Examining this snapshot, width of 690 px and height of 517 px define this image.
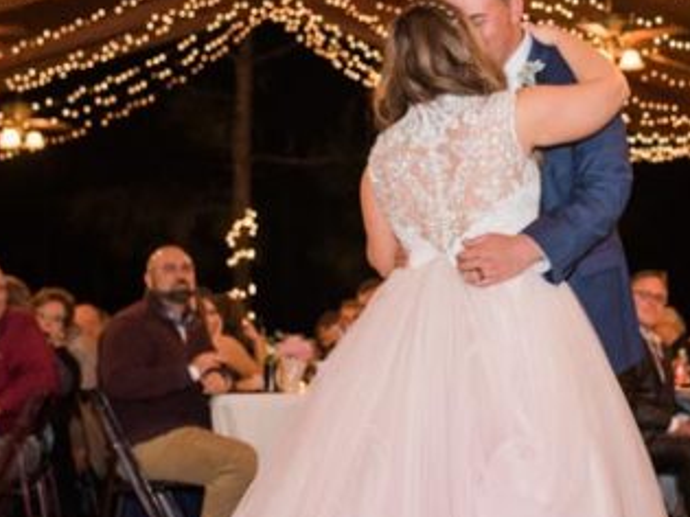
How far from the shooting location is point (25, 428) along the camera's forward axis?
6215mm

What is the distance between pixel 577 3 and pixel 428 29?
1036 centimetres

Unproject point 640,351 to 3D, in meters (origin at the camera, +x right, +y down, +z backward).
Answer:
(0.59, 0.19, -3.47)

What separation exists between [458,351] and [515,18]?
0.68m

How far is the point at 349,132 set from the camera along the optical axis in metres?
19.8

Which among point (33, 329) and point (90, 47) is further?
point (90, 47)

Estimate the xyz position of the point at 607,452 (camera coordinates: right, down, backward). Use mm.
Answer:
(442, 326, -2925)

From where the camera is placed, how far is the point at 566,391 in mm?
2914

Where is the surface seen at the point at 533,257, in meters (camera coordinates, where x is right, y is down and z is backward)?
(0.32, 0.00, -2.98)

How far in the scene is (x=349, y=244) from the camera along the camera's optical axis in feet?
64.8

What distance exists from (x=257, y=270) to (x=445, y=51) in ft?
55.4

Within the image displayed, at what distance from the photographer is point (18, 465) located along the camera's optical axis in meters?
6.57

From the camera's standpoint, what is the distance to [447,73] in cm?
301

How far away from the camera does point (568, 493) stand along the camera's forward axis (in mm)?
2852

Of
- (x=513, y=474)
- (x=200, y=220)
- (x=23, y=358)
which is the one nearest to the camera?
(x=513, y=474)

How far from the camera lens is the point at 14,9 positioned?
14.1 metres

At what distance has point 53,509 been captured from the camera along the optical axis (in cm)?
712

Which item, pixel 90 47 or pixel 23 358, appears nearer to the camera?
pixel 23 358

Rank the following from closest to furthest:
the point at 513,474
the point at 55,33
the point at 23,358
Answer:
the point at 513,474, the point at 23,358, the point at 55,33

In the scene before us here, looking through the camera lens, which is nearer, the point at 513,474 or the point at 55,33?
the point at 513,474

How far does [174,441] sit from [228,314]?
8.40 feet

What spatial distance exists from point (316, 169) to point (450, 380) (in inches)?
678

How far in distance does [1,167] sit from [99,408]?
1402cm
